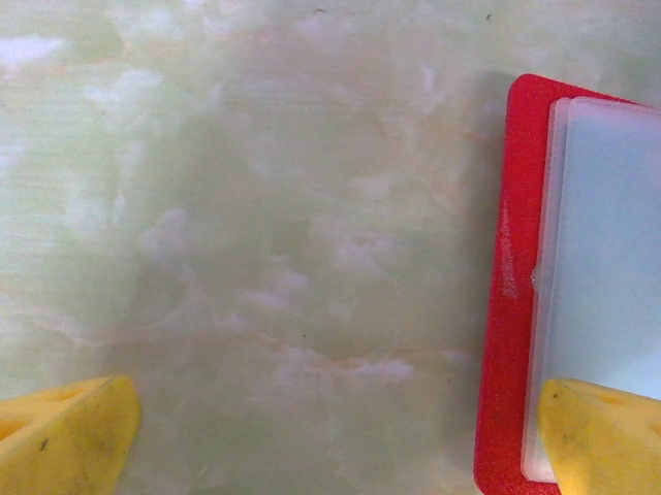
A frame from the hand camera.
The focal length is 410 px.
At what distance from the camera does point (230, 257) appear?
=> I'd estimate 10.2 cm.
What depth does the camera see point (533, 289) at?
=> About 10.4 cm.
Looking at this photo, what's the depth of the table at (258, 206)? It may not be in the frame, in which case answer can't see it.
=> 10.5 cm from the camera.
